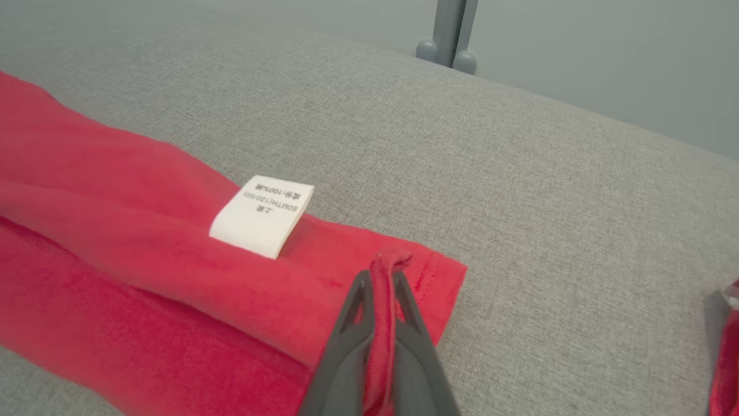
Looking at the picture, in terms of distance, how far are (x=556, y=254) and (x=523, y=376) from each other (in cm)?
7.0

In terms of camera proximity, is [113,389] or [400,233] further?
[400,233]

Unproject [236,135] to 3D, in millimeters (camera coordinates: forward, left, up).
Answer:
(226, 85, 46)

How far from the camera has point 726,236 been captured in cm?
19.1

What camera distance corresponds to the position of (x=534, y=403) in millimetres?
126

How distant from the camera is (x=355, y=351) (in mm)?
71

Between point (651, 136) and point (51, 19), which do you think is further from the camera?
point (51, 19)

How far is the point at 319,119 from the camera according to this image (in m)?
0.242

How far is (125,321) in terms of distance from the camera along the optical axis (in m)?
0.134

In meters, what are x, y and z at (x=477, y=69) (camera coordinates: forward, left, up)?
(0.580, -0.174, 0.224)

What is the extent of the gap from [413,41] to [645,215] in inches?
20.02

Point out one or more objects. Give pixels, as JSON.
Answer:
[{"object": "small white printed label", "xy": [261, 216]}]

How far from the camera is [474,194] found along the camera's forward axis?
0.655 ft

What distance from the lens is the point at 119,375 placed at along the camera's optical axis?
12.2cm

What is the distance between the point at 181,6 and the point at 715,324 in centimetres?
52.9

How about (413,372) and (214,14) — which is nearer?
(413,372)

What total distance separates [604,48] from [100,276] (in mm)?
598

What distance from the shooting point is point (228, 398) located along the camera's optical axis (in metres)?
0.118
